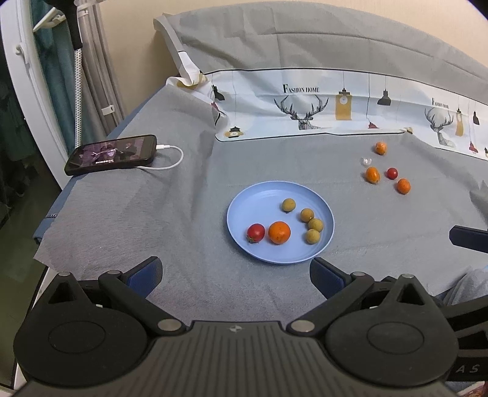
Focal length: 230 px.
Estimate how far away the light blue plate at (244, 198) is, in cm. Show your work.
Real size ≈ 20.3 cm
Edge pixels: (226, 222), (334, 222)
Size in pixels = 334 - 226 = 108 px
Depth = focal length × real size / size in pixels = 230 × 20.3 / 108 = 43.2 cm
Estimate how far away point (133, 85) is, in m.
0.884
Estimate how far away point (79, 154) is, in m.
0.327
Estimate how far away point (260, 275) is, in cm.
35.9
